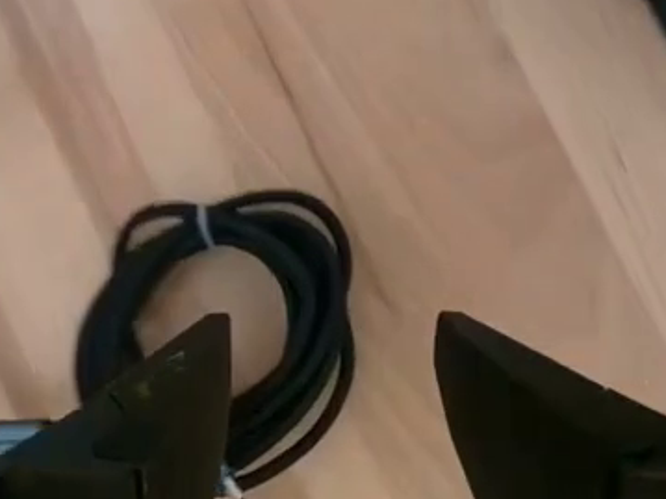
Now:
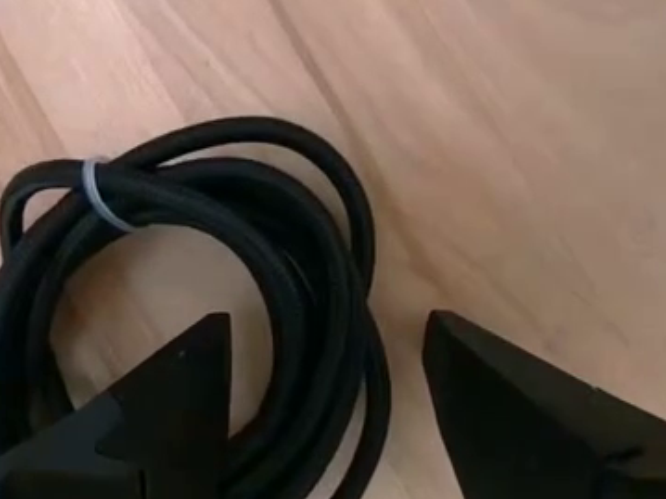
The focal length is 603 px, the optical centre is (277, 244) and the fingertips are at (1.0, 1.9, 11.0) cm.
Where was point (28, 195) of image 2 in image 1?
[145, 222]
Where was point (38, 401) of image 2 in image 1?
[117, 363]
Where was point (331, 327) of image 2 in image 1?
[321, 316]
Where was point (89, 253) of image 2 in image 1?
[172, 264]
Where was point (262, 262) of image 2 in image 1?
[283, 274]
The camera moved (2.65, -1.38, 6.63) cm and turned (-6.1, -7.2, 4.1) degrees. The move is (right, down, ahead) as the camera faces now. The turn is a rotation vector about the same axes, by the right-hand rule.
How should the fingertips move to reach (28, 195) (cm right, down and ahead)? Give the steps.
In image 1: (145, 222)
Lens distortion: small
Without the rotation = (145, 222) rotated by (6.1, 7.2, -4.1) degrees = (218, 165)
Disparity in x = 218 - 28 = 190 px
Pixels from centre = 218 - 277 = -59 px
Depth = (focal length · move right - pixels from centre · move ahead) / disparity = (603 · 2.65 - (-59) · 6.63) / 190 = (1597.95 - (-391.17)) / 190 = 1989.12 / 190 = 10.5 cm
Right of the camera = (x - centre x) · depth / focal length = (28 - 277) · 10.5 / 603 = -4.3 cm
Down from the camera = (y - centre y) · depth / focal length = (195 - 244) · 10.5 / 603 = -0.9 cm
From the fingertips = (right, down, depth) - fingertips = (-4.3, -0.9, 10.5) - (1.0, 1.9, 11.0) = (-5.3, -2.8, -0.5) cm
Between the fingers? no
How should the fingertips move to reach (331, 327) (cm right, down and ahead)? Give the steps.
In image 1: (321, 316)
Lens distortion: small
Without the rotation = (321, 316) rotated by (6.1, 7.2, -4.1) degrees = (401, 246)
Disparity in y = 246 - 327 = -81 px
Pixels from centre = 246 - 244 = 2 px
Depth = (focal length · move down - pixels from centre · move ahead) / disparity = (603 · (-1.38) - 2 · 6.63) / (-81) = (-832.14 - 13.26) / (-81) = -845.4 / (-81) = 10.4 cm
Right of the camera = (x - centre x) · depth / focal length = (331 - 277) · 10.4 / 603 = 0.9 cm
Down from the camera = (y - centre y) · depth / focal length = (327 - 244) · 10.4 / 603 = 1.4 cm
From the fingertips = (right, down, depth) - fingertips = (0.9, 1.4, 10.4) - (1.0, 1.9, 11.0) = (-0.1, -0.5, -0.6) cm
Between the fingers? yes
